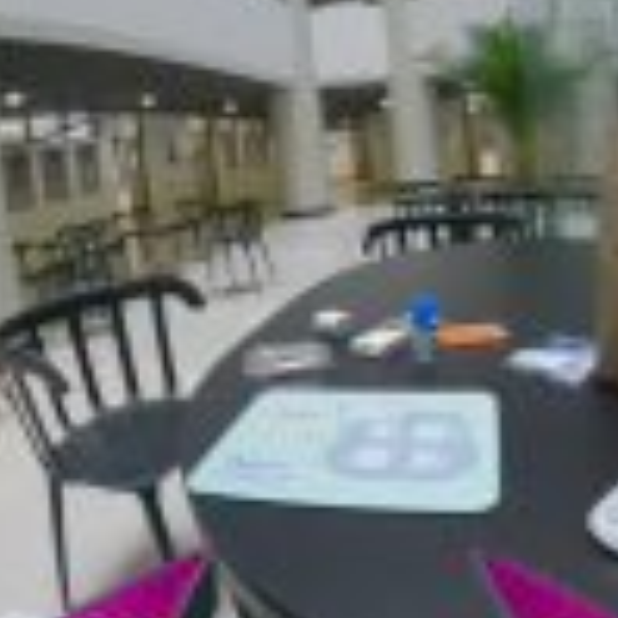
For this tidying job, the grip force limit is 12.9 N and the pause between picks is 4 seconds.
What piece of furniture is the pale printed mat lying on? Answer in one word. Table
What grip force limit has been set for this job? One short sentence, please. The grip force limit is 12.9 N.
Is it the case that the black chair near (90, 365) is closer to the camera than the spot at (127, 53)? Yes
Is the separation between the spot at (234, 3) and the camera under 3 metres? No
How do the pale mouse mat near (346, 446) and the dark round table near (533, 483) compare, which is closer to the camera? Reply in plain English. Of the pale mouse mat near (346, 446) and the dark round table near (533, 483), the shallower in depth is the dark round table.
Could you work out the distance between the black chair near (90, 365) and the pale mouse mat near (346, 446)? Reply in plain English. distance from the black chair near (90, 365) to the pale mouse mat near (346, 446) is roughly 1.10 metres
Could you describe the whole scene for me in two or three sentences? A dark table with a curved edge stands in a bright indoor hall, with a pale printed mat and several small items on top. Dark slatted-back chairs are placed around it and further back in the hall. Pale columns and a leafy green plant can be seen in the background.
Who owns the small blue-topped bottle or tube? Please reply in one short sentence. The photo can't tell me who owns it.
